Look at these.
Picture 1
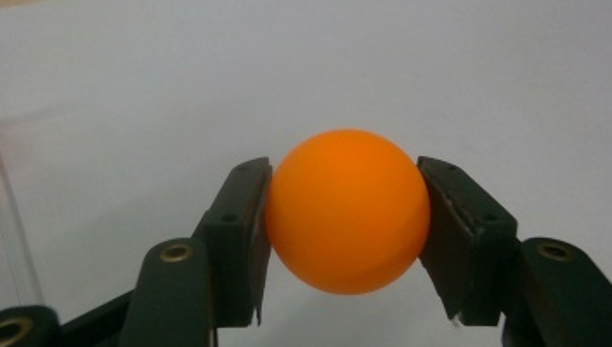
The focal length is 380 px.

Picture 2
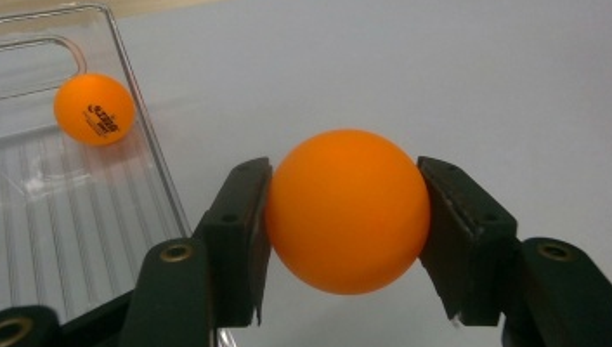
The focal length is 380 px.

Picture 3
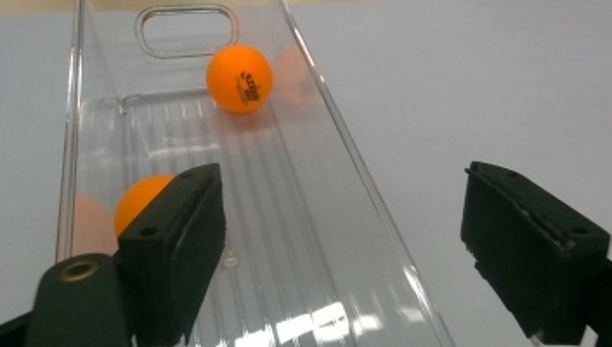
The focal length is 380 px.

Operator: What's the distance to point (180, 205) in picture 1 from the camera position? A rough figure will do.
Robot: I'd estimate 188mm.
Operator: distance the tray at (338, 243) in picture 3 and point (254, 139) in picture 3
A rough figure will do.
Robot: ~83mm
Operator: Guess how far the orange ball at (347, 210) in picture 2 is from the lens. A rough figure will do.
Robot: 70mm from the camera.
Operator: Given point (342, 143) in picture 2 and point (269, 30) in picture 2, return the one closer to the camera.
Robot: I'd say point (342, 143) in picture 2.
